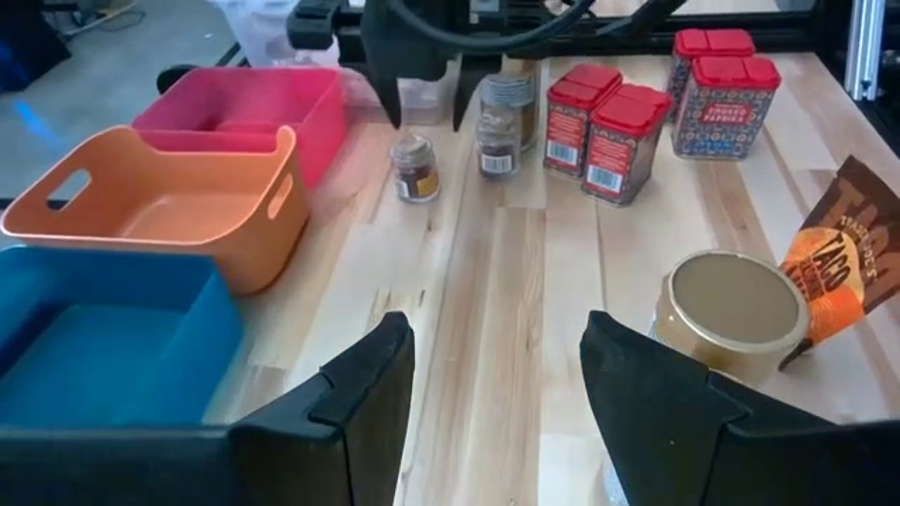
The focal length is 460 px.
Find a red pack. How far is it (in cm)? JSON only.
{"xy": [585, 85], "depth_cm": 40.0}
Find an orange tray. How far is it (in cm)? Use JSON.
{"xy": [214, 204], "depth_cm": 45.3}
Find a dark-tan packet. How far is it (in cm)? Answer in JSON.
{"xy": [841, 260], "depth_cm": 25.1}
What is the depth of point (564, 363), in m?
0.312
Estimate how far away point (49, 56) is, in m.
2.945
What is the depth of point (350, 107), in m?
0.530
